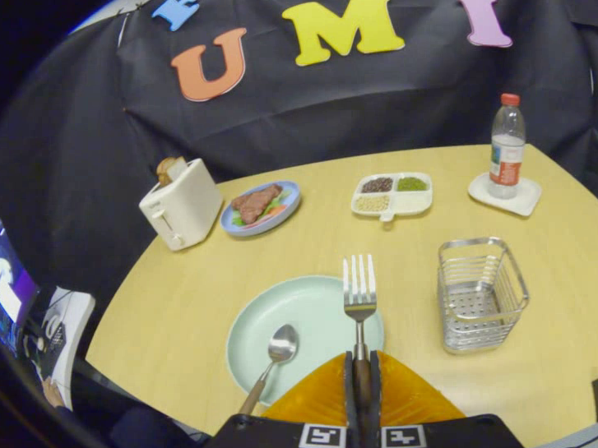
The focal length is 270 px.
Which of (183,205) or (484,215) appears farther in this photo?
(183,205)

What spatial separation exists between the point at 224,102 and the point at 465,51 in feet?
2.688

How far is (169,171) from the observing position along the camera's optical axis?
0.560m

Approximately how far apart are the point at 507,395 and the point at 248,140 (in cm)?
100.3

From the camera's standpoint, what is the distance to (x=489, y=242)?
0.689ft

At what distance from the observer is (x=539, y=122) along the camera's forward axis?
1.819 ft

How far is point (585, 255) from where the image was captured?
0.209m

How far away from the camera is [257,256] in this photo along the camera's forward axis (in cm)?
47.1

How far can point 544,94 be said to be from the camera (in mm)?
480

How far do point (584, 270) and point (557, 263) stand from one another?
49mm

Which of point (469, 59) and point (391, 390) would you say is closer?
point (391, 390)

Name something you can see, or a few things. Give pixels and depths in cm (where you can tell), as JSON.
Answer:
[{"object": "water bottle", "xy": [506, 144]}, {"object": "white toaster", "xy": [183, 205], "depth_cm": 53.4}, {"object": "metal spoon", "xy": [277, 354], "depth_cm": 27.4}, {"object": "wooden table", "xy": [577, 268], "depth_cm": 20.3}, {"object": "wire cutlery holder", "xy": [479, 292]}, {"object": "pale green plate", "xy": [315, 310], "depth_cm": 32.2}]

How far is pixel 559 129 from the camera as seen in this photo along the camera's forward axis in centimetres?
51.9

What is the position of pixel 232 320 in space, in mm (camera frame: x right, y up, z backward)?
(-106, -158, -359)

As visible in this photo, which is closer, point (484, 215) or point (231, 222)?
point (484, 215)

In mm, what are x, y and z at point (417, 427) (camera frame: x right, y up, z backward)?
(29, -70, -49)

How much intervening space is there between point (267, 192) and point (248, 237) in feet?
0.459

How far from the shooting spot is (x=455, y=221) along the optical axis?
380mm
